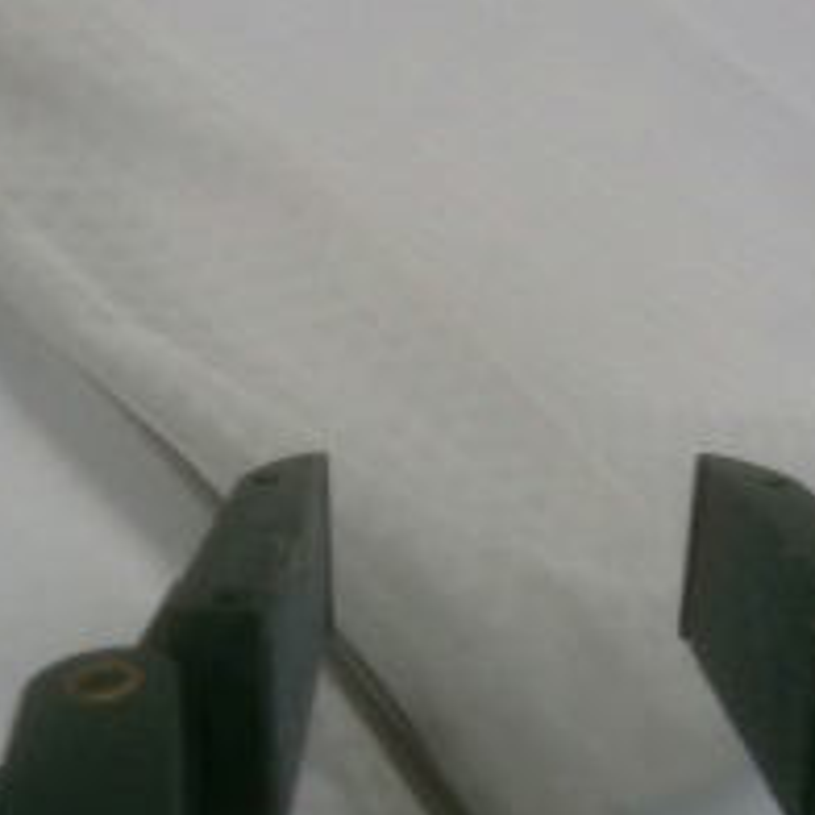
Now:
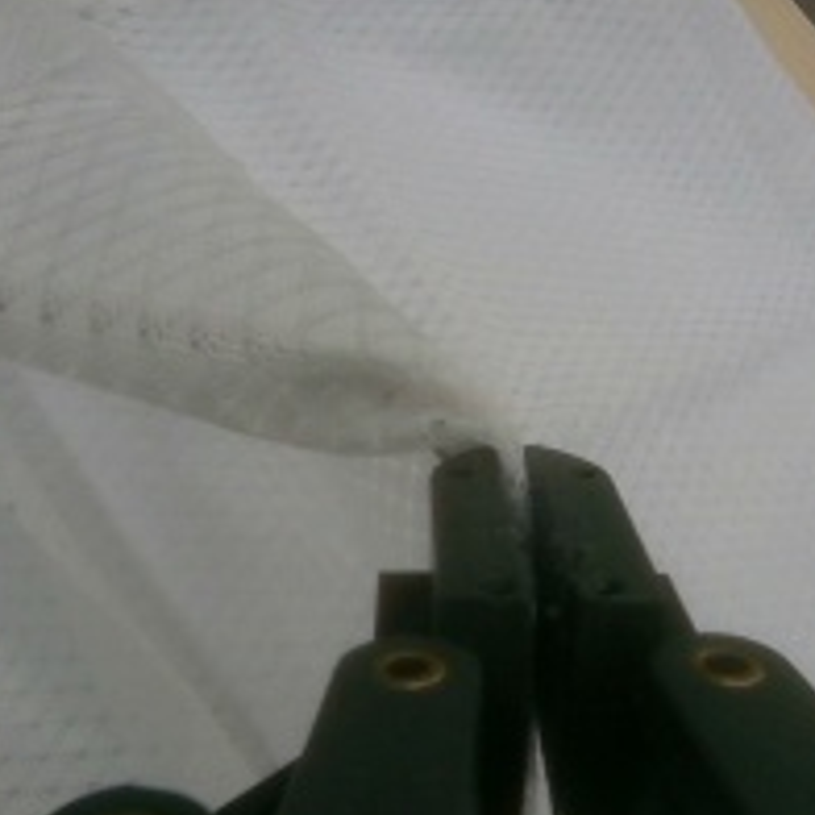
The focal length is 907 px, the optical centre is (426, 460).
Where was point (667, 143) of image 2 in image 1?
out of view
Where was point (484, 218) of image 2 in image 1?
out of view
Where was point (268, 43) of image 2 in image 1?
out of view
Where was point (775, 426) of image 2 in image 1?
out of view
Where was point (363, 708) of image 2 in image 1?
on the gripper
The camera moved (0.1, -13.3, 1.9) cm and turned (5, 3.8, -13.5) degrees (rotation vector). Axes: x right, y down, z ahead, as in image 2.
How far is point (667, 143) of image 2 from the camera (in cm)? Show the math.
Same point in image 1: out of view, so can't triangulate
Estimated depth ≈ 31.4 cm
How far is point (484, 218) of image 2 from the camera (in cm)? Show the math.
Same point in image 1: out of view, so can't triangulate
Estimated depth ≈ 27.1 cm
